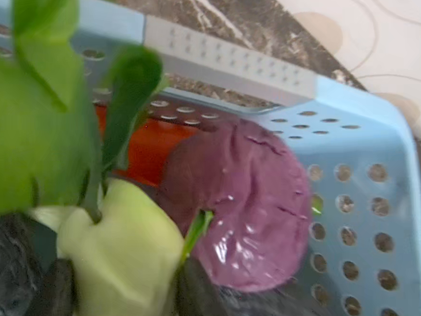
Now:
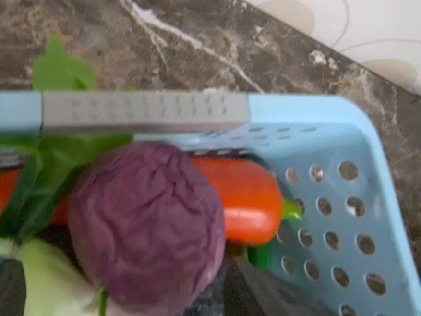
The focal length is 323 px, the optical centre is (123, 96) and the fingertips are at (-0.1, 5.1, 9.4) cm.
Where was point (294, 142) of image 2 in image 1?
[327, 139]
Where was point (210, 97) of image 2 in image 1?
[286, 66]
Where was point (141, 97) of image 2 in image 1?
[230, 47]
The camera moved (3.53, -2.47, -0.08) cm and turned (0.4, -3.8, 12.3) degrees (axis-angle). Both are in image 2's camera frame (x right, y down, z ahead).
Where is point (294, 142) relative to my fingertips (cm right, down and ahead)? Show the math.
Same point in image 1: (327, 139)
Lens distortion: small
Without the rotation = (327, 139) rotated by (-0.4, 3.8, -12.3) degrees = (363, 94)
Parallax in x = 363 - 294 = 69 px
Pixels from centre = 363 - 123 = 240 px
Depth = (focal length × move right - pixels from centre × move ahead) / parallax = (323 × 3.53 - 240 × (-0.08)) / 69 = (1140.19 - (-19.2)) / 69 = 1159.39 / 69 = 16.8 cm
Right of the camera = (x - centre x) × depth / focal length = (294 - 123) × 16.8 / 323 = 8.9 cm
Down from the camera = (y - centre y) × depth / focal length = (142 - 96) × 16.8 / 323 = 2.4 cm
Offset = (right, down, depth) - fingertips = (8.9, 2.4, 16.8) - (-0.1, 5.1, 9.4) = (9.0, -2.7, 7.4) cm
Between the fingers? no
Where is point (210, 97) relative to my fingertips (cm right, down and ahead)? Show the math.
Same point in image 1: (286, 66)
Lens distortion: small
Without the rotation = (286, 66) rotated by (-0.4, 3.8, -12.3) degrees = (303, 30)
Parallax in x = 303 - 210 = 93 px
Pixels from centre = 303 - 123 = 180 px
Depth = (focal length × move right - pixels from centre × move ahead) / parallax = (323 × 3.53 - 180 × (-0.08)) / 93 = (1140.19 - (-14.4)) / 93 = 1154.59 / 93 = 12.4 cm
Right of the camera = (x - centre x) × depth / focal length = (210 - 123) × 12.4 / 323 = 3.3 cm
Down from the camera = (y - centre y) × depth / focal length = (97 - 96) × 12.4 / 323 = 0.0 cm
Offset = (right, down, depth) - fingertips = (3.3, 0.0, 12.4) - (-0.1, 5.1, 9.4) = (3.4, -5.1, 3.0) cm
Between the fingers? no
